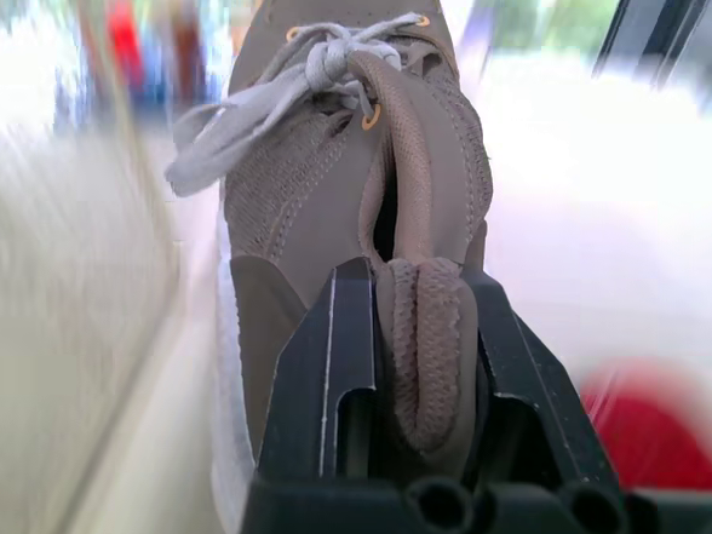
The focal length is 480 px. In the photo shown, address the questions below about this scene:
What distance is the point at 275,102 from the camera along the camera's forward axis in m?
0.130

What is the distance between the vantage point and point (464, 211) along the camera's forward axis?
0.097m

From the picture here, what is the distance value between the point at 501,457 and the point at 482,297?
0.023 meters

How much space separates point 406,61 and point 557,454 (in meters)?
0.119

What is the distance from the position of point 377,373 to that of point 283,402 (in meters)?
0.013

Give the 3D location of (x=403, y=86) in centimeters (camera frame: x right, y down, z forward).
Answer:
(1.1, -4.1, 10.7)

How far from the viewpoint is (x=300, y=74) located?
0.130 metres

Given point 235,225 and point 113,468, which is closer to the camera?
point 235,225

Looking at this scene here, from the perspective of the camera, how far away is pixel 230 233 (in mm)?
124

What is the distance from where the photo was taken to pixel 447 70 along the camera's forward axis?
144 millimetres

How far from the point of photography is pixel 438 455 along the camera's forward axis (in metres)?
0.064

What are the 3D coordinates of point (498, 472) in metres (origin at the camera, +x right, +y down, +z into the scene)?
(0.019, 0.028, 0.064)

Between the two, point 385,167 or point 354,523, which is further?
point 385,167

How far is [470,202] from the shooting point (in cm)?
10.0

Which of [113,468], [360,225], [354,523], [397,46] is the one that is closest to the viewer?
[354,523]

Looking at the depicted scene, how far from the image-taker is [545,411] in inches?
2.35

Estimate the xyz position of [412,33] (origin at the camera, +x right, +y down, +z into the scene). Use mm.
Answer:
(18, -73, 146)

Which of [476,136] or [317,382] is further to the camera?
[476,136]

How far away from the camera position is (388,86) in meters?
0.101

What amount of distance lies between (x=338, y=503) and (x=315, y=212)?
0.230 ft

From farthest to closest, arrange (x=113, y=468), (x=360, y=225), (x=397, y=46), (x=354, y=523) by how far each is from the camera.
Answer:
(x=113, y=468) > (x=397, y=46) > (x=360, y=225) > (x=354, y=523)
